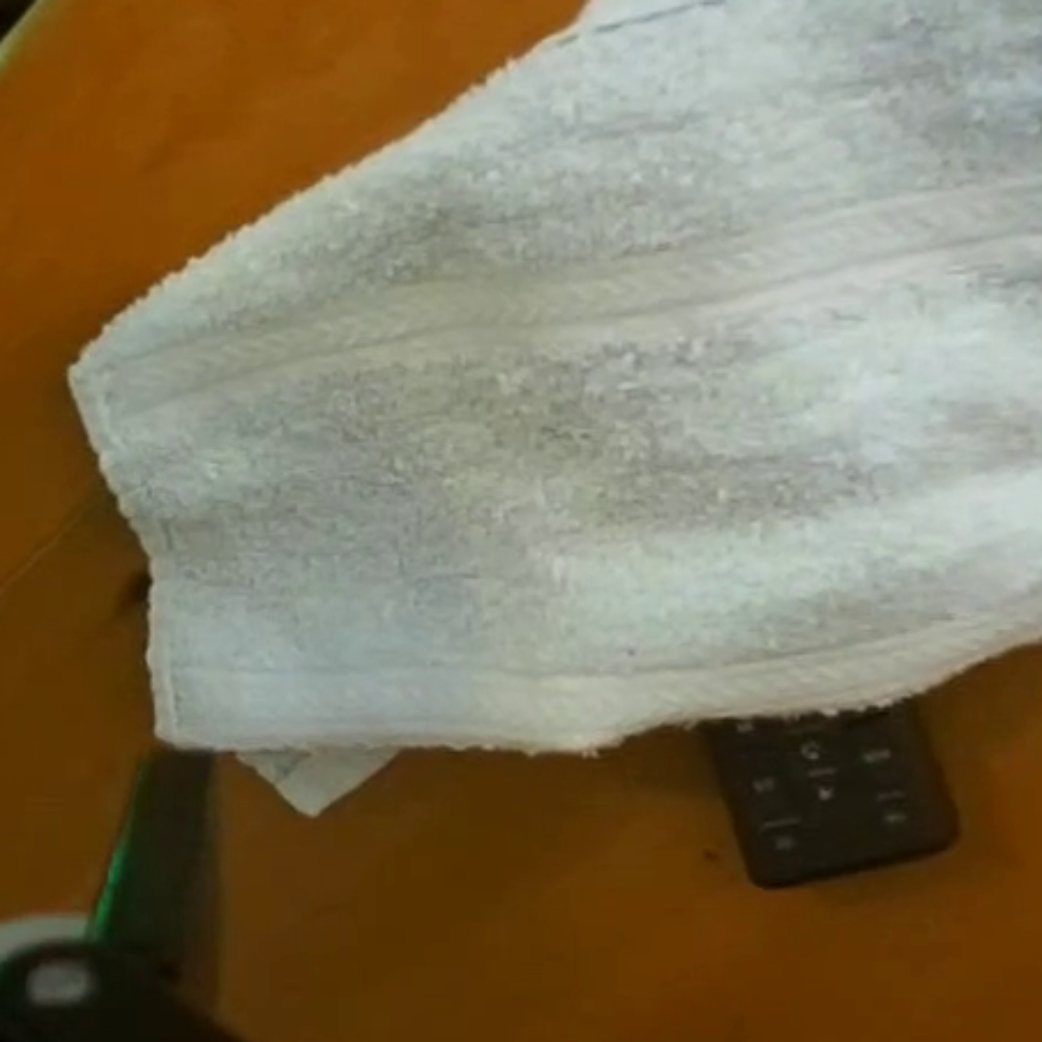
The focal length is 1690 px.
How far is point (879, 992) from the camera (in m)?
0.451
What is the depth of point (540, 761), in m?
0.435
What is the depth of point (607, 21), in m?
0.325
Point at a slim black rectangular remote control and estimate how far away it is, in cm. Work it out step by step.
Location: (840, 814)
Endpoints: (730, 812), (938, 763)
Span in pixels = sqrt((938 - 730)**2 + (812 - 763)**2) = 214 px
Physical span ~ 5.0 cm
Depth = focal length * physical span / span in pixels = 1690 * 5.0 / 214 = 39.5 cm
